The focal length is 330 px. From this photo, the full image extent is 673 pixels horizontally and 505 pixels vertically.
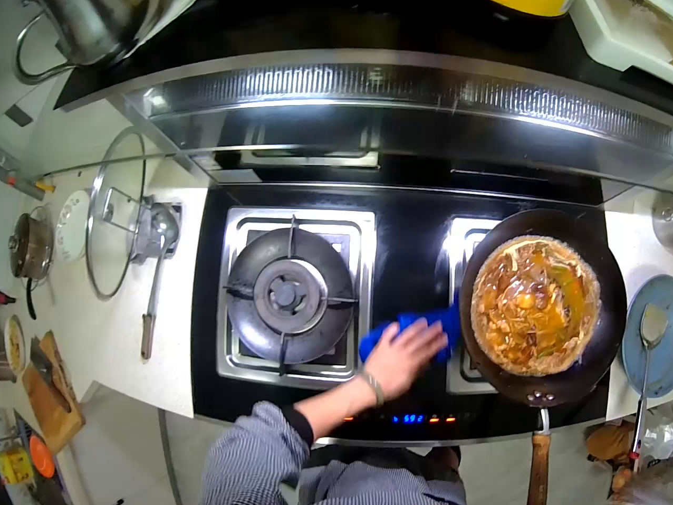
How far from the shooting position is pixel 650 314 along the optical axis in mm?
467

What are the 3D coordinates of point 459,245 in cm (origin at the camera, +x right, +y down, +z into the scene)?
(23.0, -1.3, 57.8)

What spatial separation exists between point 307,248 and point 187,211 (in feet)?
1.000

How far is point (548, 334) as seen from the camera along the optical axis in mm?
452

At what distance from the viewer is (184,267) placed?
650mm

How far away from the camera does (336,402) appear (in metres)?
0.454

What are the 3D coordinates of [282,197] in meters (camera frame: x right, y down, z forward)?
(-0.122, -0.119, 0.705)

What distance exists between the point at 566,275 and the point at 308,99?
51.3 cm

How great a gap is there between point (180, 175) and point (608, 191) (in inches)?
39.40

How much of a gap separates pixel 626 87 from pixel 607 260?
398mm

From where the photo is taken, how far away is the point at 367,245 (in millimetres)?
600

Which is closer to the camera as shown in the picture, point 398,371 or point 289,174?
point 398,371

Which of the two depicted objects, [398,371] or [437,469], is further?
[437,469]

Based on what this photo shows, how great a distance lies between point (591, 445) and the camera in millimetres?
1012

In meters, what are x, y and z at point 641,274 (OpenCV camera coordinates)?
(0.690, 0.056, 0.499)

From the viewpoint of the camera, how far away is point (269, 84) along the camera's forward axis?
0.365 m

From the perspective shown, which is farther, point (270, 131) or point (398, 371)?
point (270, 131)

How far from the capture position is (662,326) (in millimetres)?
446

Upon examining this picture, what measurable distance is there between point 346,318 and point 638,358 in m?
0.650

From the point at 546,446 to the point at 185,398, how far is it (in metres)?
0.685

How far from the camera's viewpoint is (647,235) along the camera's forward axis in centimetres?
51.6
